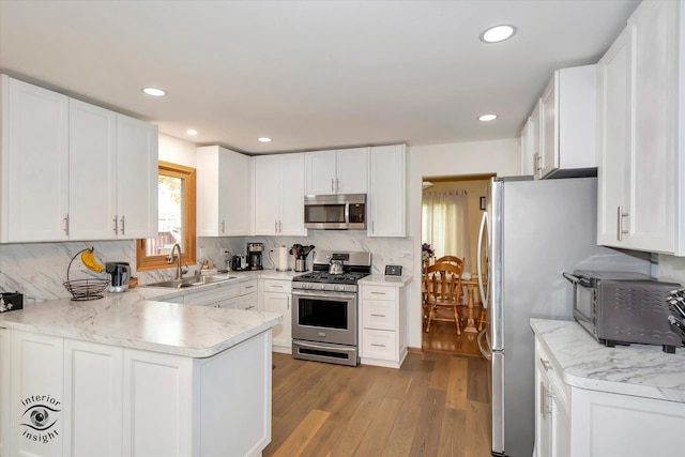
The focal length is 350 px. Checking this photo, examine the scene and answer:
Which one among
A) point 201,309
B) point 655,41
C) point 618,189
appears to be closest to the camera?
point 655,41

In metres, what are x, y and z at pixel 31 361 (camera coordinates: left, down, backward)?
(1.76, 0.75, -1.99)

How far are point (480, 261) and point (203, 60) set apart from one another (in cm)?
216

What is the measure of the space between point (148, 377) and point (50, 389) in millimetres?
725

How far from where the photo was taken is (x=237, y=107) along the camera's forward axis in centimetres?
274

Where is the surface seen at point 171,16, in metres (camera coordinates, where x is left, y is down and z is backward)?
(0.76, -0.94, -1.57)

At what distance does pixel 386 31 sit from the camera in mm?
1686

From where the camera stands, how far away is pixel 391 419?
269 centimetres

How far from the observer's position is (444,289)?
16.4 ft

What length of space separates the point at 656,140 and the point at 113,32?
2.37 metres

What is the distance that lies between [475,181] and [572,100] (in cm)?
480

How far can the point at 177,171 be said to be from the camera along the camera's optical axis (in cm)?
380

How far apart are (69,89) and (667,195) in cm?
332

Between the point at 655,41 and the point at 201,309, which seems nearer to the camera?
the point at 655,41

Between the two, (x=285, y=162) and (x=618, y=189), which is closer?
(x=618, y=189)

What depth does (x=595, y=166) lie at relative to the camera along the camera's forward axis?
188 centimetres

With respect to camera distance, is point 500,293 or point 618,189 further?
point 500,293

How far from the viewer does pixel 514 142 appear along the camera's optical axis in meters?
3.71

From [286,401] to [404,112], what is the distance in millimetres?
2579

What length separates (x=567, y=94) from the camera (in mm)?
1937

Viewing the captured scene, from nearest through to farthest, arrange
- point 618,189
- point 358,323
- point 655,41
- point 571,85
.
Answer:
point 655,41, point 618,189, point 571,85, point 358,323

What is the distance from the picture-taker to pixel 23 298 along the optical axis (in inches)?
92.4

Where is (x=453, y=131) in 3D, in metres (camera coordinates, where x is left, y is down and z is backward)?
(-1.08, -0.95, -3.42)
